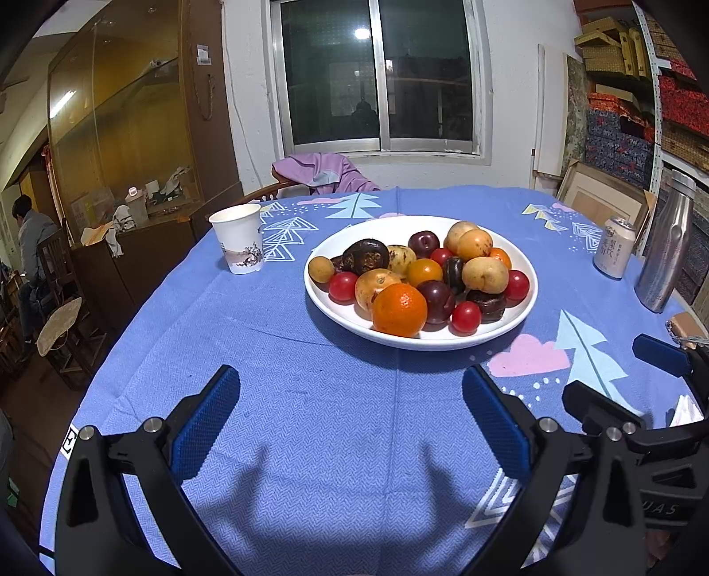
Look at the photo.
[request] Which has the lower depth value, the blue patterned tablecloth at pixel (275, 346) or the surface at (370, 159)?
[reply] the blue patterned tablecloth at pixel (275, 346)
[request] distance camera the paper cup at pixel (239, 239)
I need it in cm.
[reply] 32.9 cm
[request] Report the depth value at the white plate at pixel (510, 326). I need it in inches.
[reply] 7.5 in
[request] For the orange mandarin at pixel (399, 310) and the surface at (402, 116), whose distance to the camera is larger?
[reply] the surface at (402, 116)
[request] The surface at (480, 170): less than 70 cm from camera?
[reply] no
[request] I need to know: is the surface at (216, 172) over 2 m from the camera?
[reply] no
